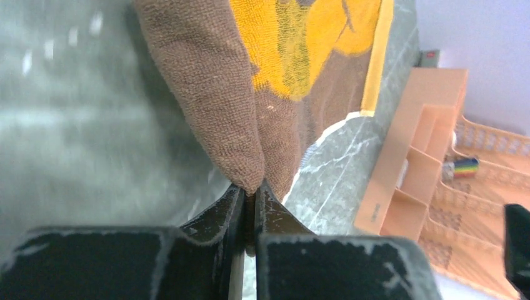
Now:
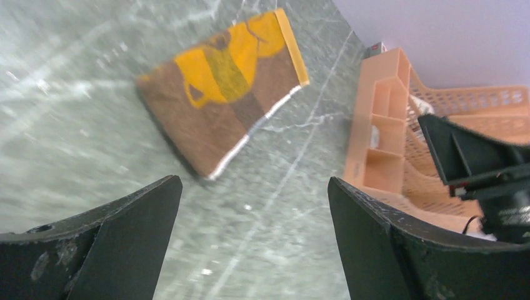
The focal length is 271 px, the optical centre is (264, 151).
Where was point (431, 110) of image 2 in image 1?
[454, 140]
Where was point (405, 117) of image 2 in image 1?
[442, 157]
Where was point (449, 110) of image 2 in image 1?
[471, 144]
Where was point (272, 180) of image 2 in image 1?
hidden
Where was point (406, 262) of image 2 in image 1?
on the gripper
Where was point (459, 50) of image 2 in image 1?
[524, 90]
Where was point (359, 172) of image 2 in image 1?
[377, 215]
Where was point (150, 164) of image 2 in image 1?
hidden
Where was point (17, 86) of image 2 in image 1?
out of view
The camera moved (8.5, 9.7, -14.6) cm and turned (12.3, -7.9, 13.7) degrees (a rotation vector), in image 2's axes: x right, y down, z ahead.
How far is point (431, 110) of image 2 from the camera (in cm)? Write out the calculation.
Same point in image 1: (454, 140)
Lens distortion: small
With the camera's turn undone = (454, 140) rotated by (-12.3, 7.9, -13.7) degrees = (513, 145)
Shift in x = 513 - 431 = 82 px
Pixels from centre = 513 - 264 = 249 px
Depth = (focal length × move right - pixels from centre × move ahead) / shift = (271 × 8.5 - 249 × (-14.6)) / 82 = (2303.5 - (-3635.4)) / 82 = 5938.9 / 82 = 72.4 cm
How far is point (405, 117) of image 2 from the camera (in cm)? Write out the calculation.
Same point in image 1: (442, 157)
Lens distortion: small
With the camera's turn undone = (442, 157) rotated by (-12.3, 7.9, -13.7) degrees = (507, 167)
Shift in x = 507 - 405 = 102 px
Pixels from centre = 507 - 264 = 243 px
Depth = (focal length × move right - pixels from centre × move ahead) / shift = (271 × 8.5 - 243 × (-14.6)) / 102 = (2303.5 - (-3547.8)) / 102 = 5851.3 / 102 = 57.4 cm
